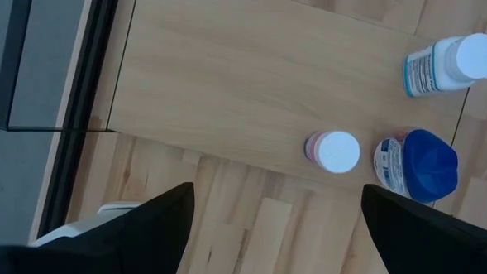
- Numbering the items starting from the image's left edge, which gets number 1, the blue-lidded bottle at x=416, y=166 or the pinkish bottle at x=334, y=151? Format: JSON
- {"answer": "the pinkish bottle"}
- If the pinkish bottle at x=334, y=151 were shoved straight away from the blue-lidded bottle at x=416, y=166, which way would it slide in the camera's view, right or left? Format: JSON
- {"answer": "left"}
- If you convert top-origin pixel y to y-up coordinates using y' = height - y, which has the smaller y', the blue-lidded bottle at x=416, y=166 or the white bottle at x=451, y=64? Format: JSON
- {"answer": "the blue-lidded bottle"}
- If a waterline drawn on the image rose steadily from its bottom edge, which of the white bottle at x=451, y=64 or the pinkish bottle at x=334, y=151 would it reach first? Format: JSON
- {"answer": "the pinkish bottle"}
